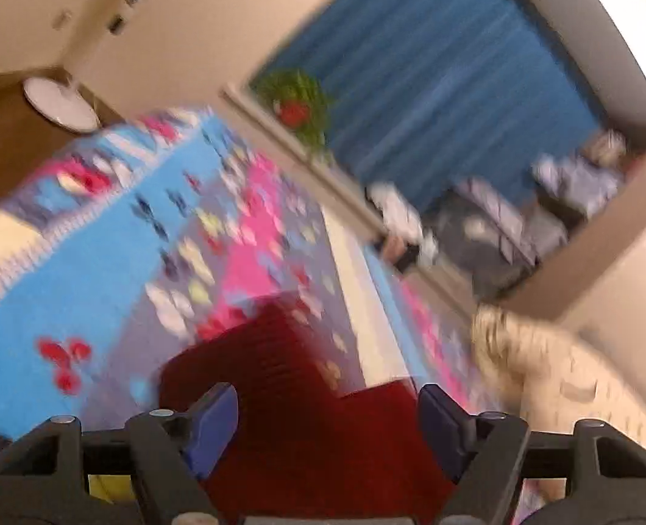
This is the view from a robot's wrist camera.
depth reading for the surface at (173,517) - 0.06 metres
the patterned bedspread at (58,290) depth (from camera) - 0.39 metres
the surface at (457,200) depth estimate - 2.70 metres
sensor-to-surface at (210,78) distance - 1.91 metres
